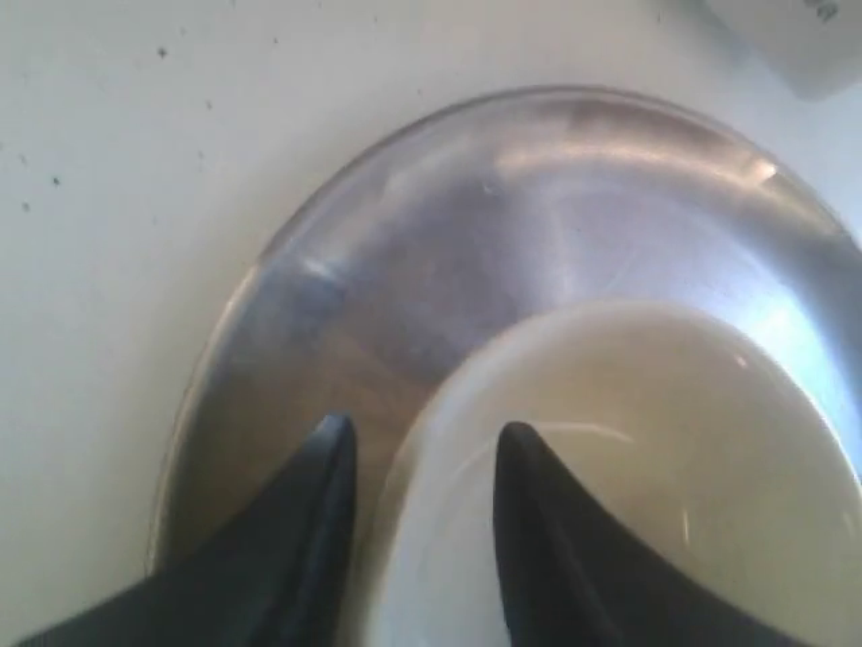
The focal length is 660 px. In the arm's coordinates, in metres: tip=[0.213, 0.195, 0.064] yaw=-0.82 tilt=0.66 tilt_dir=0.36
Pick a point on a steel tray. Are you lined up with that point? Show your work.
Steel tray: pixel (511, 228)
Where the gripper would land if lowered straight down: (364, 468)
Error right in the picture ≈ 0.041 m
Error up in the picture ≈ 0.069 m
Picture right, in the arm's axes = (cos(yaw), sin(yaw)) = (cos(-0.82), sin(-0.82)) = (0.682, -0.731)
Picture up, in the arm's axes = (-sin(yaw), cos(yaw)) = (0.731, 0.682)
Move = error right · picture right + error up · picture up = 0.041 · (0.682, -0.731) + 0.069 · (0.731, 0.682) = (0.078, 0.017) m
Goal = tip + move = (0.213, 0.195) + (0.078, 0.017) = (0.291, 0.212) m
Distance to move = √(0.078² + 0.017²) = 0.080 m
Lined up (within 0.02 m)? 0.080 ≥ 0.02, so no
